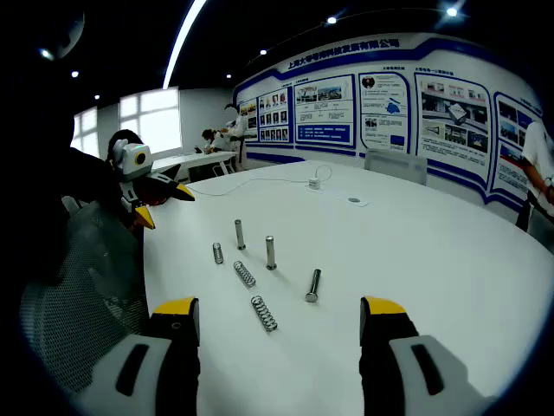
(1) Say whether the point at <292, 253> is located less than 21 centimetres from the camera that shot this.
a) No b) Yes
Solution: a) No
(2) Find the distance between the point at <260, 117> and the camera.
a) 675.3 centimetres b) 2460.4 centimetres c) 353.8 centimetres d) 1289.0 centimetres
Solution: c) 353.8 centimetres
(3) How do the point at <150, 124> and the point at <294, 307> compare, which is closer to the camera?
a) the point at <150, 124> b) the point at <294, 307>
Solution: b) the point at <294, 307>
(4) the point at <318, 208> further from lens than the point at <361, 100>
a) No b) Yes
Solution: a) No
(5) How much distance separates the camera from the point at <222, 289>?
a) 24.7 centimetres b) 53.5 centimetres
Solution: a) 24.7 centimetres
(6) how far is the point at <150, 124> from the point at <260, 117> in real life
a) 480.8 centimetres b) 275.6 centimetres c) 838.6 centimetres d) 1462.7 centimetres
Solution: b) 275.6 centimetres
